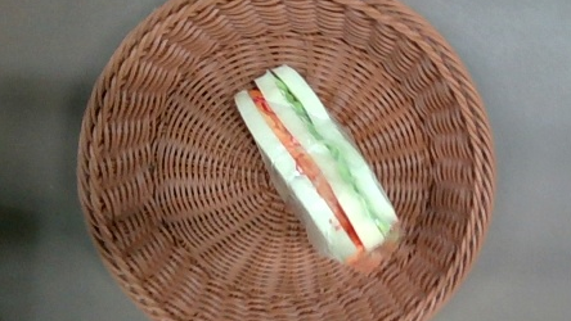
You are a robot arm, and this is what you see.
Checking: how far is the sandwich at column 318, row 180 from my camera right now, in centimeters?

30.8 centimeters

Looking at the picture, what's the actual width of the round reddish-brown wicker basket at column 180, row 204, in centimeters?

28.9 centimeters

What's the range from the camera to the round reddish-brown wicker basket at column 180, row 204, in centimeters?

39.4 centimeters

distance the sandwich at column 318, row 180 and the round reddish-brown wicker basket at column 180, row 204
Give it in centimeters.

14.4 centimeters

